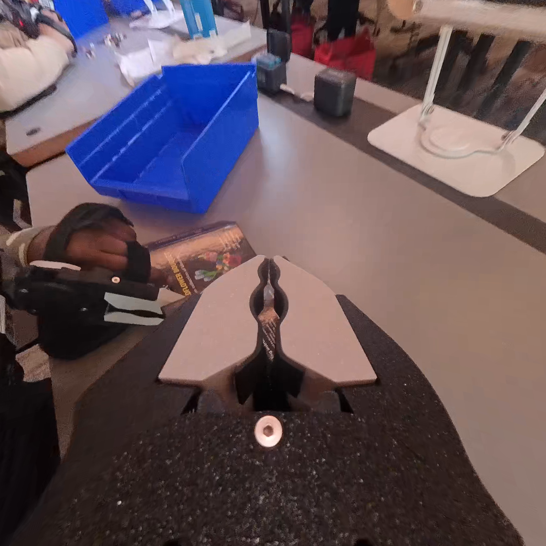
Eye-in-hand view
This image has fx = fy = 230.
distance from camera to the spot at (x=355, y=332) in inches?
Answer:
3.1 inches from the camera.
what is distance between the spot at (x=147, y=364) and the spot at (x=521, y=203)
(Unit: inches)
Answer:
I get 18.4 inches.
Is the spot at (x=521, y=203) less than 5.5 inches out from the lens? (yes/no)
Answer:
no
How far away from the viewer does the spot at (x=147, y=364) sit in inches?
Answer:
2.7 inches, roughly.
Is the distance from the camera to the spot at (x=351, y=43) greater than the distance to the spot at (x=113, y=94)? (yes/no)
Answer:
yes
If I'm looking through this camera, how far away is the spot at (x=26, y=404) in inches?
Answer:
Close to 10.7 inches.
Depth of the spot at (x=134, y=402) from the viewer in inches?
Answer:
Approximately 2.3 inches.
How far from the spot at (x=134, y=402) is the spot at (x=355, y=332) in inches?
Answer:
Straight line: 2.7 inches.
